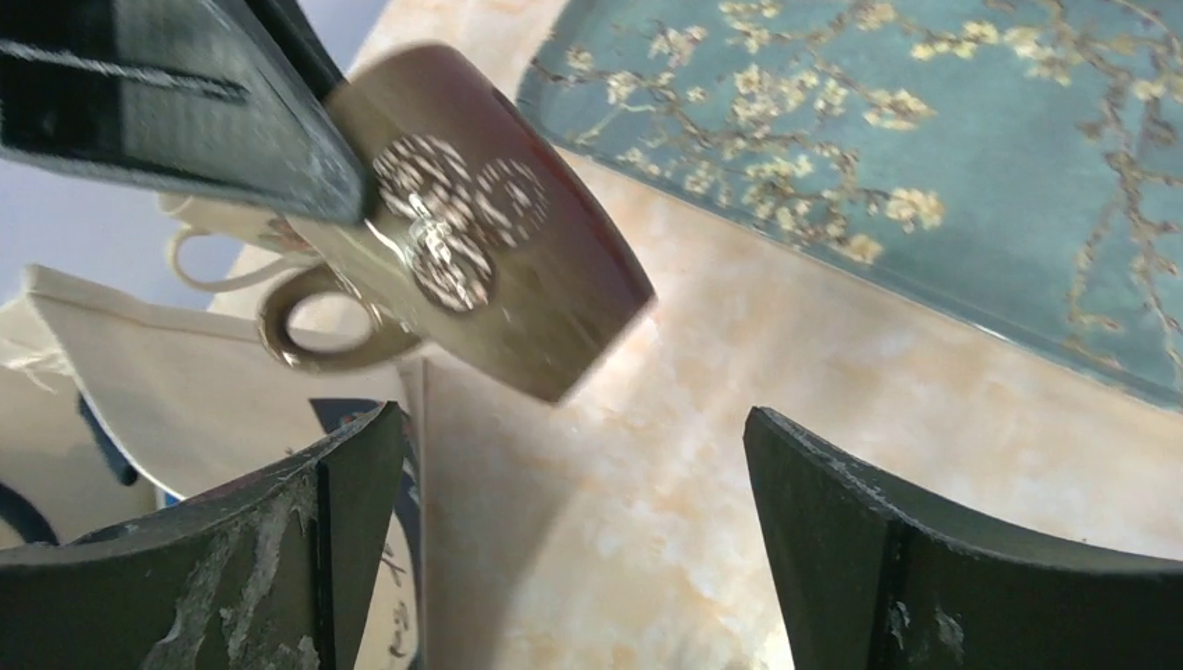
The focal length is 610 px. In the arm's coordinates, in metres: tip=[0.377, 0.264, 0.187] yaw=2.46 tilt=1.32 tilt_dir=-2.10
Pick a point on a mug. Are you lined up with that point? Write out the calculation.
Mug: at (486, 265)
Spot straight below the gripper: (769, 504)
Gap right in the image ≈ -0.004 m
Gap up in the image ≈ 0.029 m
Image right, in the arm's axes = (cos(yaw), sin(yaw)) = (cos(2.46), sin(2.46)) = (-0.777, 0.630)
Image up, in the arm's axes = (-sin(yaw), cos(yaw)) = (-0.630, -0.777)
Move = gap right × image right + gap up × image up = -0.004 × (-0.777, 0.630) + 0.029 × (-0.630, -0.777) = (-0.015, -0.025) m
New position = tip + move = (0.377, 0.264) + (-0.015, -0.025) = (0.362, 0.239) m
Length of the move = √((-0.015)² + (-0.025)²) = 0.029 m
Lined up (within 0.02 m)? 0.029 ≥ 0.02, so no
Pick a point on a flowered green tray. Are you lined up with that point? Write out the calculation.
Flowered green tray: at (933, 138)
Spot straight below the gripper: (769, 504)
Gap right in the image ≈ 0.102 m
Gap up in the image ≈ 0.158 m
Image right, in the arm's axes = (cos(yaw), sin(yaw)) = (cos(2.46), sin(2.46)) = (-0.777, 0.630)
Image up, in the arm's axes = (-sin(yaw), cos(yaw)) = (-0.630, -0.777)
Move = gap right × image right + gap up × image up = 0.102 × (-0.777, 0.630) + 0.158 × (-0.630, -0.777) = (-0.179, -0.059) m
New position = tip + move = (0.377, 0.264) + (-0.179, -0.059) = (0.198, 0.205) m
Length of the move = √((-0.179)² + (-0.059)²) = 0.188 m
Lined up (within 0.02 m)? 0.188 ≥ 0.02, so no
